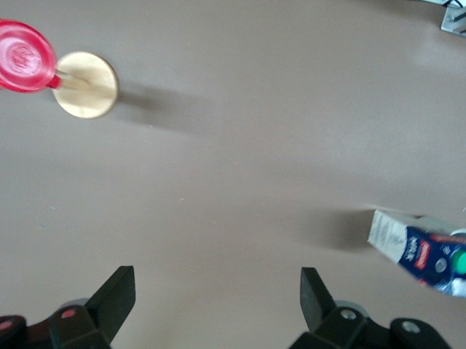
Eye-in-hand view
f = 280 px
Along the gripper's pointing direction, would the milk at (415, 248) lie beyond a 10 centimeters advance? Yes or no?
yes
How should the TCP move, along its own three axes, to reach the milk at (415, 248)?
right by 30.1 centimeters, down by 7.7 centimeters and forward by 28.3 centimeters
